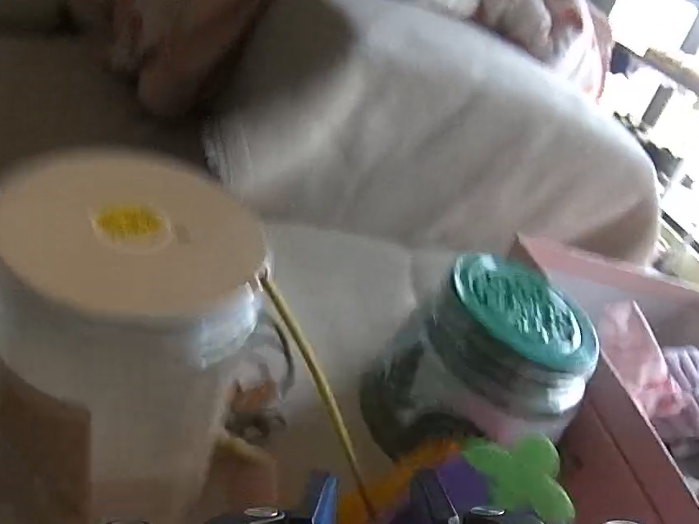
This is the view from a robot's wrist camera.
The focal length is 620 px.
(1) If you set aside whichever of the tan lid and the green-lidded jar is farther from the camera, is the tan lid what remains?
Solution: Yes.
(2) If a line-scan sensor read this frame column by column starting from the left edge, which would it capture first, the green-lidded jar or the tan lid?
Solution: The tan lid.
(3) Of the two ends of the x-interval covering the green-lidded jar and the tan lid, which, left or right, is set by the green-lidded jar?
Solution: Right.
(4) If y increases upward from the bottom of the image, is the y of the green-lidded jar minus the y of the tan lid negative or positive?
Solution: Negative.
